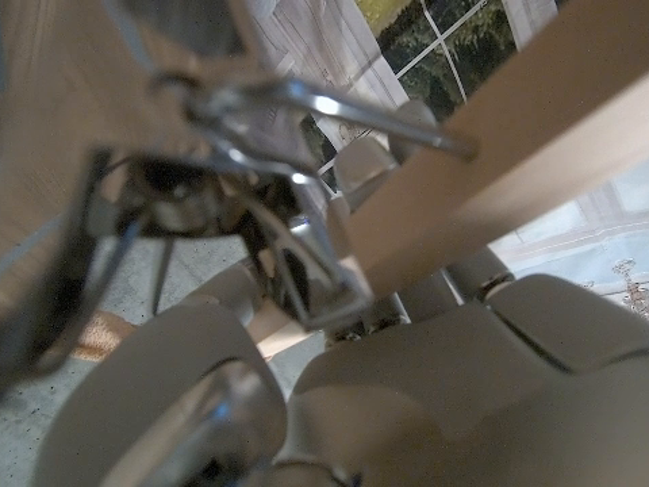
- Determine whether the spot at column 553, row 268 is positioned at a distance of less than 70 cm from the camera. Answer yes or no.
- yes
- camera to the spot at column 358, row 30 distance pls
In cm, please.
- The spot at column 358, row 30 sits about 43.8 cm away.
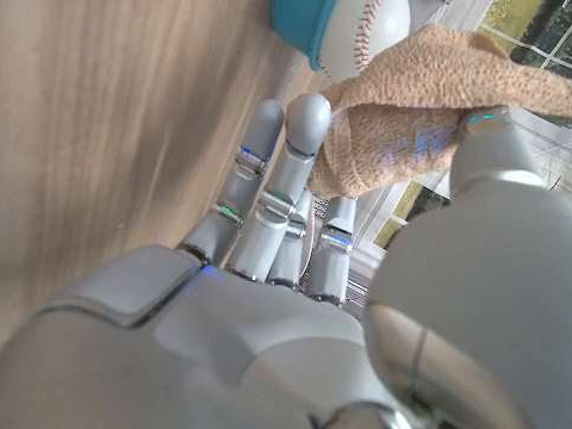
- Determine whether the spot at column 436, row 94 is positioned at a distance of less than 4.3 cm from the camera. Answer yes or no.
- no
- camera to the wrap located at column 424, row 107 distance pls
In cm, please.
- The wrap located at column 424, row 107 sits about 10.3 cm away.
